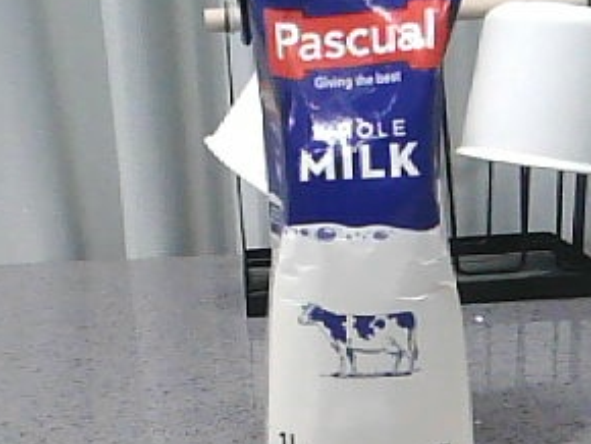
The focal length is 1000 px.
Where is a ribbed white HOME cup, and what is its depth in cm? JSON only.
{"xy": [555, 64], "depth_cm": 54.4}
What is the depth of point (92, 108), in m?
0.766
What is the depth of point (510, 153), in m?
0.560
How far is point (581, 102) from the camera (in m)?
0.551
